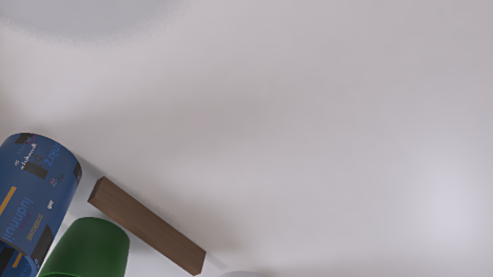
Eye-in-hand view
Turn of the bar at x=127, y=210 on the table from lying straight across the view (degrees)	48°
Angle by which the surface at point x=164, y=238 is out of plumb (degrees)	1°
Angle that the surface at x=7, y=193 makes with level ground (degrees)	89°
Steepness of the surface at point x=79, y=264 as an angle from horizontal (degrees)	88°
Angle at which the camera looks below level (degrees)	45°
